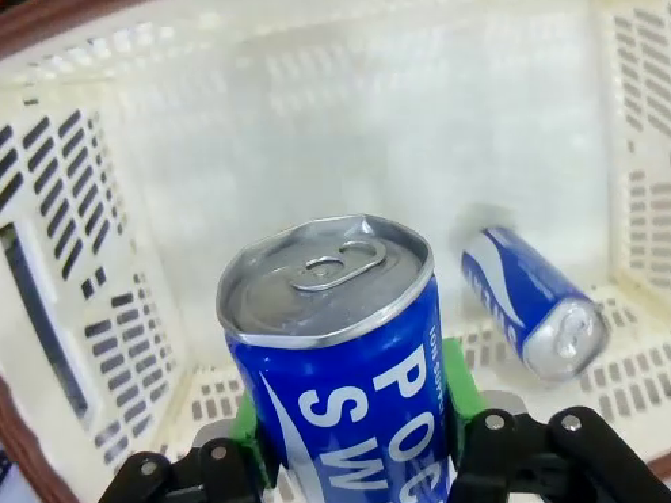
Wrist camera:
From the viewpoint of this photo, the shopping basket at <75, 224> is 0.25 m away.
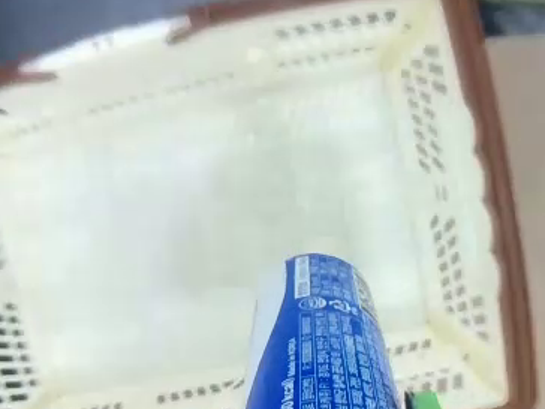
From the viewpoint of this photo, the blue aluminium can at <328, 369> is 0.15 m away.
